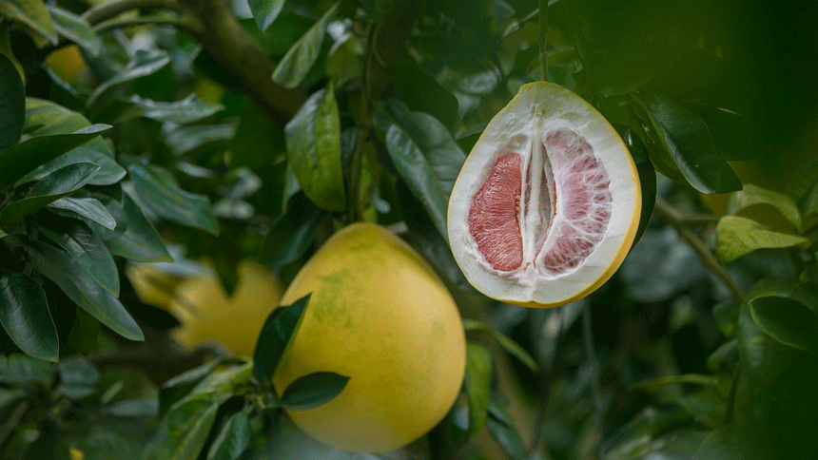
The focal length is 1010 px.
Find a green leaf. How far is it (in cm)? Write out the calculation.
Position in the image: (422, 156)
Edge pixels: (394, 99), (447, 239)
Apparent size = √((447 − 394)² + (239 − 99)²) = 150 px
True size ≈ 12.2 cm
Distance from the camera = focal length × true size / apparent size = 1010 × 12.2 / 150 = 82.1 cm
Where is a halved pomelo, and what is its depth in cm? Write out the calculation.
Position in the image: (545, 201)
Edge pixels: (518, 303), (572, 92)
Apparent size = √((572 − 518)² + (303 − 92)²) = 218 px
True size ≈ 14.7 cm
Distance from the camera = focal length × true size / apparent size = 1010 × 14.7 / 218 = 68.1 cm
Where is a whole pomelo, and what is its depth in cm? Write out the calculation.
Position in the image: (374, 341)
Edge pixels: (362, 223), (385, 450)
Apparent size = √((385 − 362)² + (450 − 223)²) = 228 px
True size ≈ 18.5 cm
Distance from the camera = focal length × true size / apparent size = 1010 × 18.5 / 228 = 82.0 cm
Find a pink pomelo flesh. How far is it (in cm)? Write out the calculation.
Position in the image: (542, 206)
Edge pixels: (483, 256), (597, 161)
Apparent size = √((597 − 483)² + (256 − 161)²) = 148 px
True size ≈ 10.2 cm
Distance from the camera = focal length × true size / apparent size = 1010 × 10.2 / 148 = 69.6 cm
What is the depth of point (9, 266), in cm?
75.9
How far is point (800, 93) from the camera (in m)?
0.435
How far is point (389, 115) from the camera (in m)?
0.864
